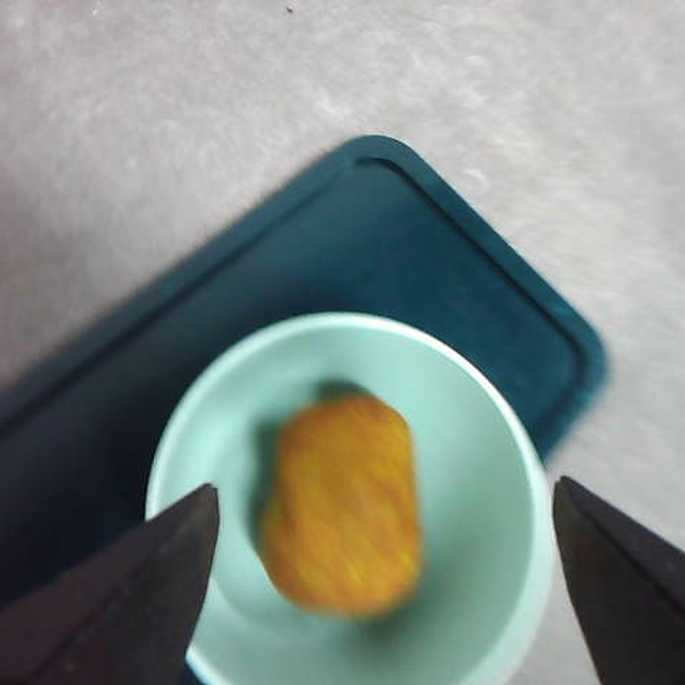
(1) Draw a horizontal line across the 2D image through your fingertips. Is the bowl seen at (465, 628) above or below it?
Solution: below
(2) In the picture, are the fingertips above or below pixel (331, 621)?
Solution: above
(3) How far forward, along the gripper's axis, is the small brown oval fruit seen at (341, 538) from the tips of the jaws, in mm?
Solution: 64
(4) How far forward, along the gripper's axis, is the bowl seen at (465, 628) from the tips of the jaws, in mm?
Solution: 56
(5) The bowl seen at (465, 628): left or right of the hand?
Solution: right
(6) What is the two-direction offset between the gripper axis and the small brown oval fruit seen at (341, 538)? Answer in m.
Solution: 0.016 left, 0.058 down
